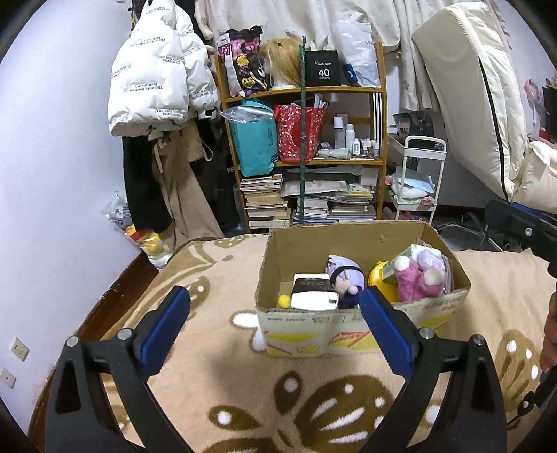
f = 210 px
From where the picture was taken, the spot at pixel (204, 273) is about 40 centimetres away.
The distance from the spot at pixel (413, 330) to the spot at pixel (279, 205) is 96 centimetres.
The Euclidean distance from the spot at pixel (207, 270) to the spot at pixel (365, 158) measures 81 centimetres.
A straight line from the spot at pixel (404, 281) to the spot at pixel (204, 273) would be 35 centimetres long.
